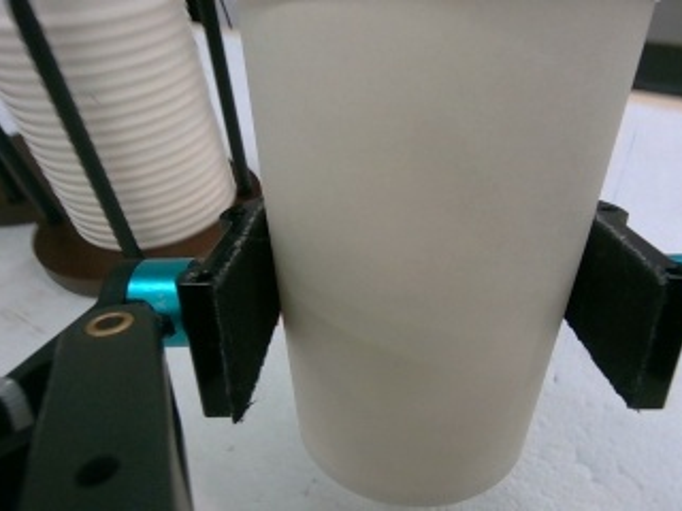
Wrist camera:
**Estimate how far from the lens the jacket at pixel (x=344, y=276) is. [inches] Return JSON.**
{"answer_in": null}

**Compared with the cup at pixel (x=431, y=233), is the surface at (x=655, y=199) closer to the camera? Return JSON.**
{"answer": false}

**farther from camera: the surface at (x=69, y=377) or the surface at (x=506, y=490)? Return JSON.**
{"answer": "surface at (x=506, y=490)"}

